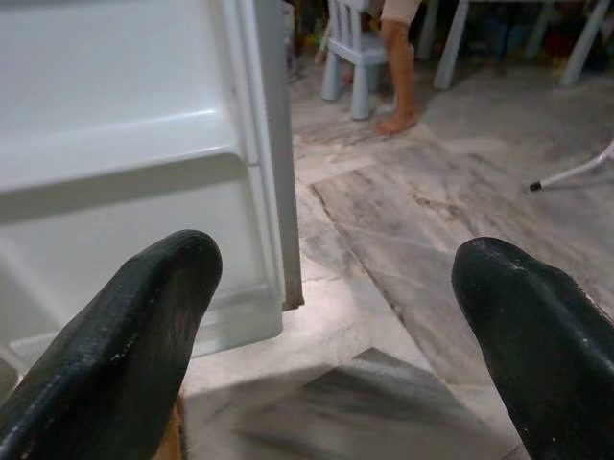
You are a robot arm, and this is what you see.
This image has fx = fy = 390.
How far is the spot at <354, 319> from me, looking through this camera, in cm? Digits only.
97.5
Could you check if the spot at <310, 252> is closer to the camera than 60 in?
yes
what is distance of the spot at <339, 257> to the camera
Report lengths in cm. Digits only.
112.6
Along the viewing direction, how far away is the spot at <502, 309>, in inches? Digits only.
3.1
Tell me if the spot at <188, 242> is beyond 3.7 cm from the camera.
yes
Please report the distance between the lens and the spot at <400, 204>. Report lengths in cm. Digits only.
129.3
